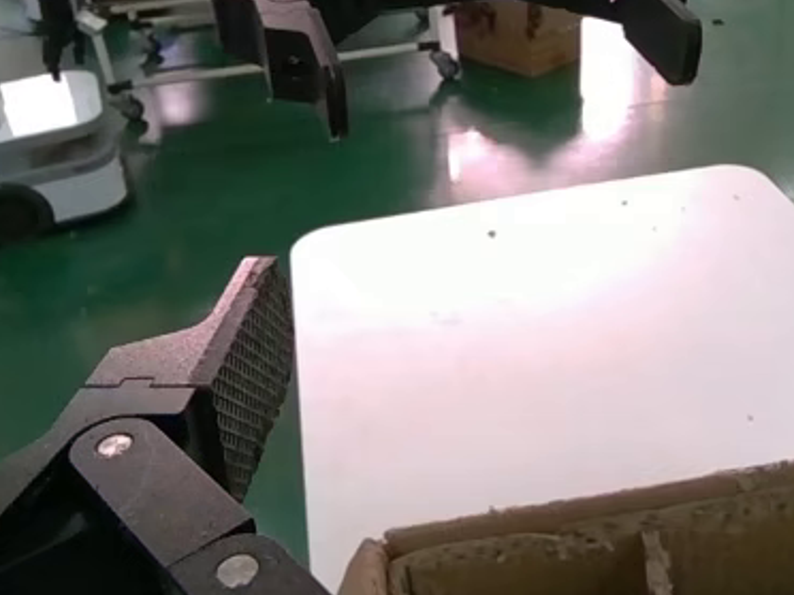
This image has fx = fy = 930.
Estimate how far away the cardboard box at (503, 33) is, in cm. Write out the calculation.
Actual span ≈ 43.7 cm
Opposite edges: (454, 22), (579, 52)
Span in the image = √((579 − 454)² + (52 − 22)²) = 129 px
Depth = focal length × actual span / span in the image = 930 × 43.7 / 129 = 315.0 cm
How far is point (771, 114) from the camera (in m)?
2.85
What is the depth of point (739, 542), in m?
0.39
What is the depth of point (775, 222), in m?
1.06
